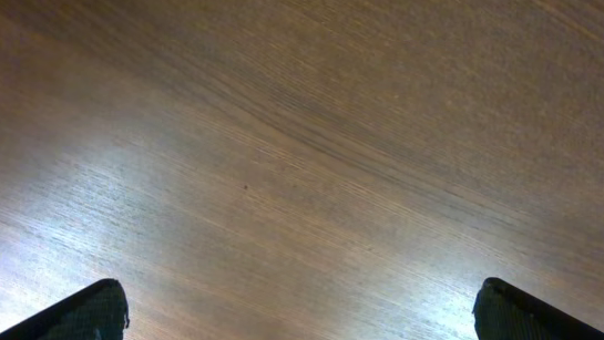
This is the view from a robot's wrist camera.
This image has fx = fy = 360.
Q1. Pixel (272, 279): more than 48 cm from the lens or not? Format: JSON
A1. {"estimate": false}

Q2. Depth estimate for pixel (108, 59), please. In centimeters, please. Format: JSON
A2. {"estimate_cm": 29.6}

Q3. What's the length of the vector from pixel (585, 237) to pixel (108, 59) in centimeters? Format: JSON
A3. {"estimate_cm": 43.3}

